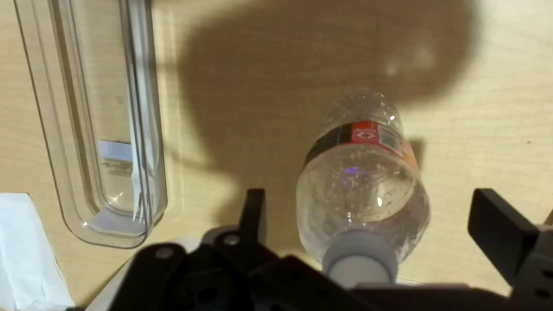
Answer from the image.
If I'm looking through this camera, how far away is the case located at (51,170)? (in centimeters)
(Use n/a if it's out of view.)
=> About 40.1 cm.
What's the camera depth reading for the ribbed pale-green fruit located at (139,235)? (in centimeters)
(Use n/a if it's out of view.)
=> n/a
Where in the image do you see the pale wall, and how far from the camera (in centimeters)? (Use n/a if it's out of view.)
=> n/a
